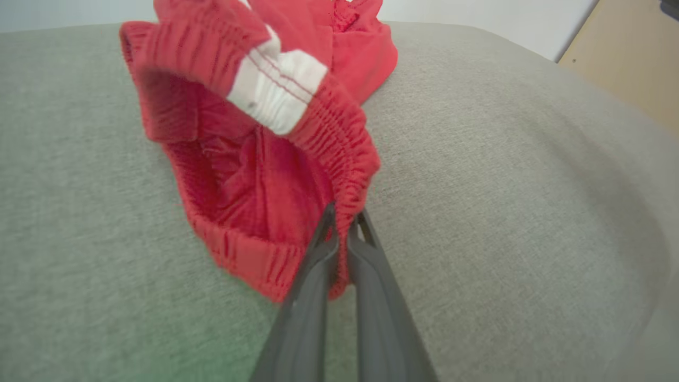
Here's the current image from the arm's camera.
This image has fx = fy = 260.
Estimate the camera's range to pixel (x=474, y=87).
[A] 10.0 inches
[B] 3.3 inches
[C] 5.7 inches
A
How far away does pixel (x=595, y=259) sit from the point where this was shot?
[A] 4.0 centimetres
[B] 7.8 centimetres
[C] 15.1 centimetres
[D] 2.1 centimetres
C
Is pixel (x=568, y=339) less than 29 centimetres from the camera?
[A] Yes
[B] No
A
